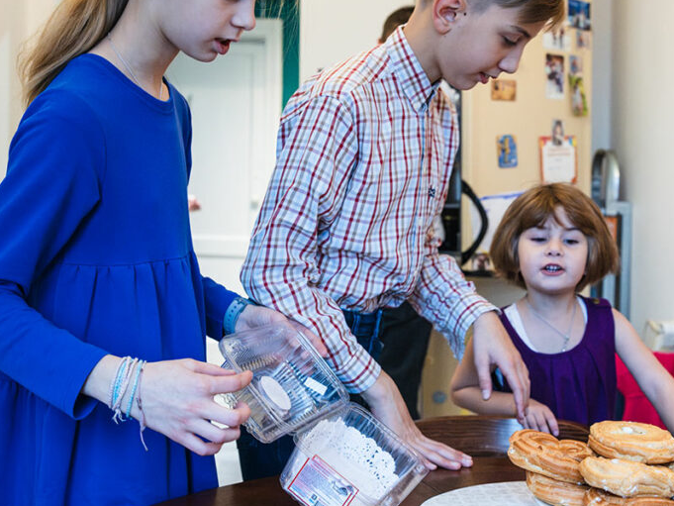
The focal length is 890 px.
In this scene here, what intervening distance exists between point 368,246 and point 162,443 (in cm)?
43

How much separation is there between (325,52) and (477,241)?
1.20 m

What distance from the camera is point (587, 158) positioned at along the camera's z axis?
3.89 meters

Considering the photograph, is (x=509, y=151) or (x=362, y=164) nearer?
(x=362, y=164)

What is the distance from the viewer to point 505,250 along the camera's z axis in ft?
7.02

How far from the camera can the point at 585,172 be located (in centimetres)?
387

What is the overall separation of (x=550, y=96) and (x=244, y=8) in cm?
293

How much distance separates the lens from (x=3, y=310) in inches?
36.9

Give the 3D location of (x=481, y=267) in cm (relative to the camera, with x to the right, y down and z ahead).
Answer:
(58, 6, 358)

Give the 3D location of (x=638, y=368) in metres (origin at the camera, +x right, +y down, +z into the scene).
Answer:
(0.68, 0.26, 1.97)

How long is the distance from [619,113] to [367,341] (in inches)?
125

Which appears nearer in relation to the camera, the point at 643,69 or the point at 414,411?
the point at 414,411

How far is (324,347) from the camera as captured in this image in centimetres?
120

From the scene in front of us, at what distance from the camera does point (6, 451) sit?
106cm

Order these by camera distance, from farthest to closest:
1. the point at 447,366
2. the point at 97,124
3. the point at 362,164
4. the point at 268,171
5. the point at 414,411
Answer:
the point at 268,171 → the point at 447,366 → the point at 414,411 → the point at 362,164 → the point at 97,124

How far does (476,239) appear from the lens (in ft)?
11.4

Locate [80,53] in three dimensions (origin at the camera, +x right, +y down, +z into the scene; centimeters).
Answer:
(-31, -24, 111)

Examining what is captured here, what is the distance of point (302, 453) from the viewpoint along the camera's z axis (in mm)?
988

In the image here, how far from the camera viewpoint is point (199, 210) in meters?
5.67

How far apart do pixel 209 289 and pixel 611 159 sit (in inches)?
117

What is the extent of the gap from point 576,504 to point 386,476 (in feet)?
0.72

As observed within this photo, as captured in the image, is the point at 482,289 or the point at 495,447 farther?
the point at 482,289

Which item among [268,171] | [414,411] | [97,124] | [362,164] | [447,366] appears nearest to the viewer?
[97,124]
